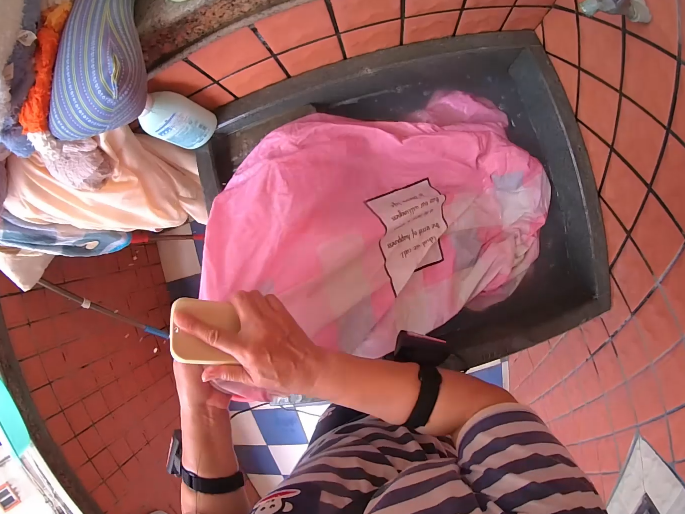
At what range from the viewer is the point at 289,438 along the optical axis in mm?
1376

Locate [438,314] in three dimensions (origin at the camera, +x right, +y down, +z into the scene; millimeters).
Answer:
(167, 100, 505)

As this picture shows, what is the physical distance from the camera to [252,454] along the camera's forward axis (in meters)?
1.372

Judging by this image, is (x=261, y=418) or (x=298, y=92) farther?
(x=261, y=418)

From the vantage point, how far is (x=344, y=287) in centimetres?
42.6

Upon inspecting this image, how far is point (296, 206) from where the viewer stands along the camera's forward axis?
1.388 feet

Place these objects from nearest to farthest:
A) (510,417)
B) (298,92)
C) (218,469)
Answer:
(510,417), (218,469), (298,92)

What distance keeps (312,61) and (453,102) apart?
284mm

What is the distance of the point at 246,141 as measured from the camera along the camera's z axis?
530 millimetres

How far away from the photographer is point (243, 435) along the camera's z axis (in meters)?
1.331

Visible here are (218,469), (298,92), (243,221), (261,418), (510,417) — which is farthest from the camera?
(261,418)

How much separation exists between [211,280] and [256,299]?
0.087 meters

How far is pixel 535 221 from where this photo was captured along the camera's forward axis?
1.657 ft

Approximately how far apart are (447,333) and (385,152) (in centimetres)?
35.7

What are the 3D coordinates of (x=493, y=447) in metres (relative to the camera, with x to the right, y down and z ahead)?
(0.140, 0.174, 0.215)

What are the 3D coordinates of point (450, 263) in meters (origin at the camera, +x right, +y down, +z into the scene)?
(0.188, 0.013, 0.513)

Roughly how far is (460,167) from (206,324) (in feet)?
1.616

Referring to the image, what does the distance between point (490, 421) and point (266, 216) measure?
0.379 meters

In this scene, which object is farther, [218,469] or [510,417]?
[218,469]

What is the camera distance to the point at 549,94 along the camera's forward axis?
0.406 m

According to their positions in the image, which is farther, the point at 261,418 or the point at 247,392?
the point at 261,418

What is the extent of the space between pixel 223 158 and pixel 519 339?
653 mm

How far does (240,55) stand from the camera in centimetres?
36.5
